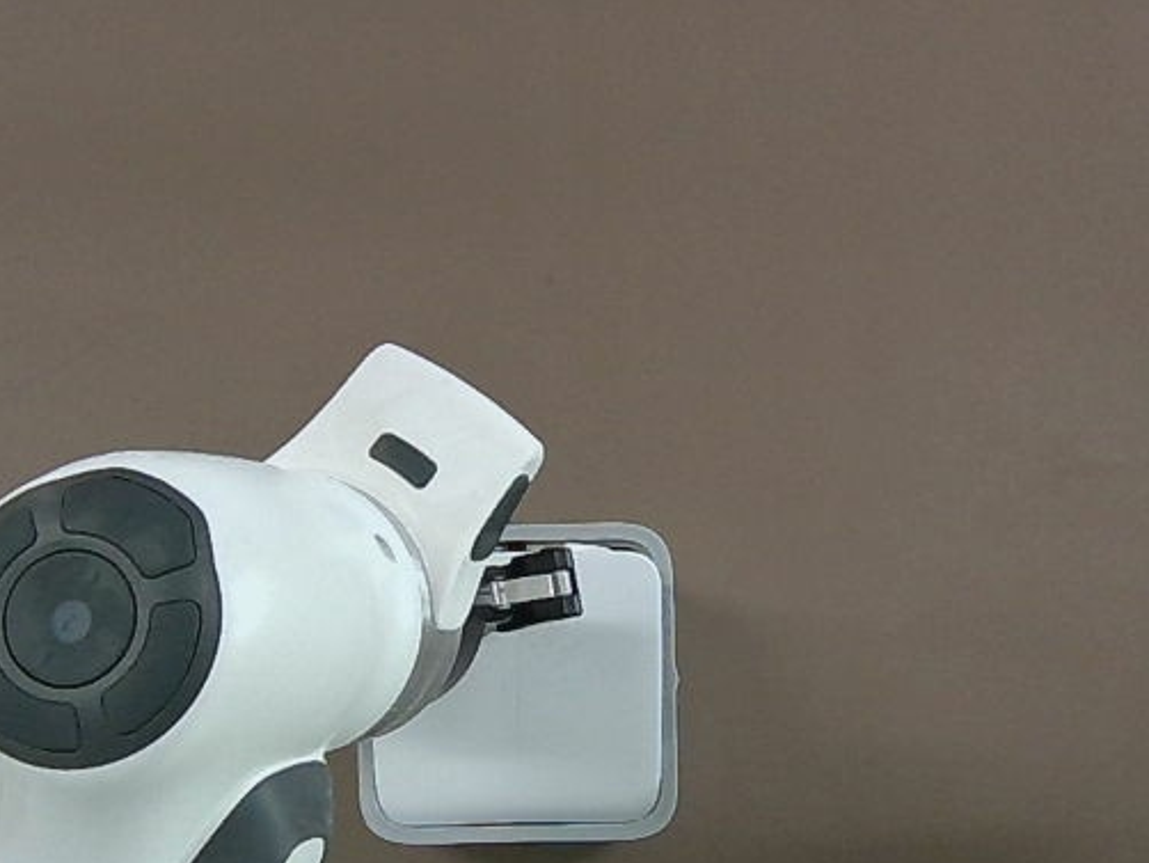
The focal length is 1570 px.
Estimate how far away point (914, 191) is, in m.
0.88
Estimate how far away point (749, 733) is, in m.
0.85
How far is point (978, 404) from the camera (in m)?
0.87
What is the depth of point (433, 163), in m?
0.89
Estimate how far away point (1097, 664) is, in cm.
85.2
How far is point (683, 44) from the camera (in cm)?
88.9
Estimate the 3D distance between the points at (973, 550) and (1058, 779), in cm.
13.2
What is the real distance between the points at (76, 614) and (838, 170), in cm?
64.0
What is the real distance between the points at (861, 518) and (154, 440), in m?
0.39
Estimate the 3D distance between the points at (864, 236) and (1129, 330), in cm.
15.7
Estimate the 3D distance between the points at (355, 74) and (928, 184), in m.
0.33
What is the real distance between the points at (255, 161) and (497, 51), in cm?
15.1
